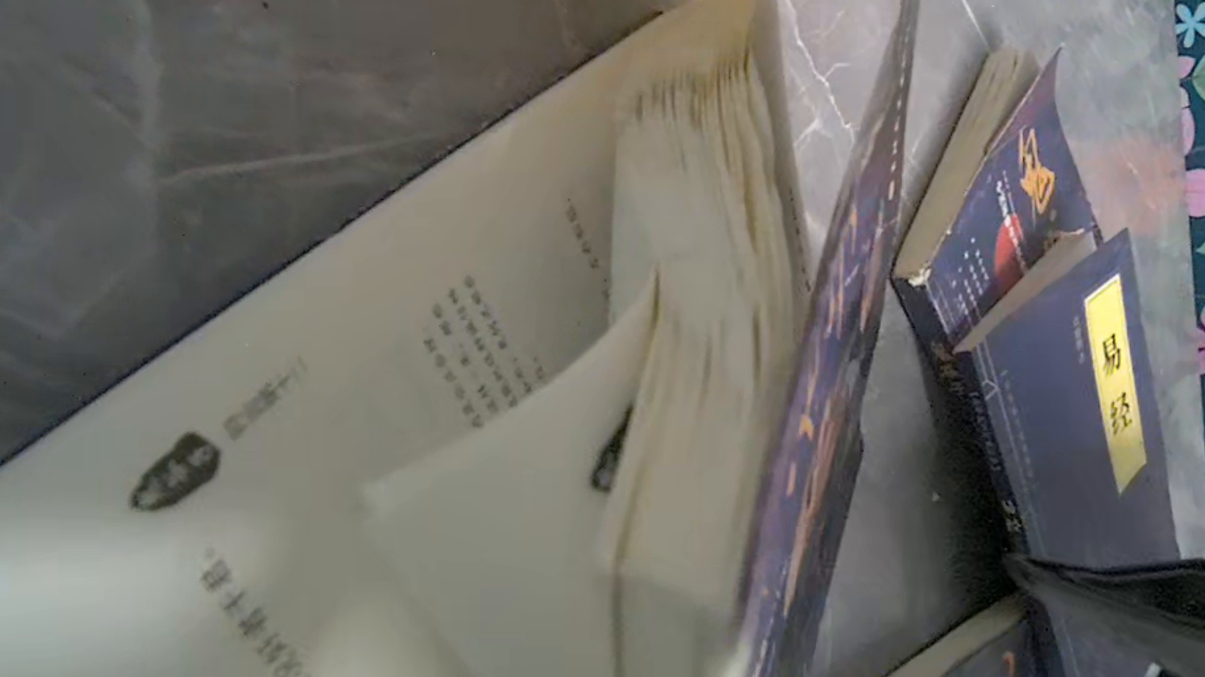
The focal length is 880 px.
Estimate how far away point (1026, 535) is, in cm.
35.4
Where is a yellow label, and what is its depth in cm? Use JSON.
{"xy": [1106, 307], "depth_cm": 40.4}
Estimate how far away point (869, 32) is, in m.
0.33
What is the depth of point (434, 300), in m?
0.17
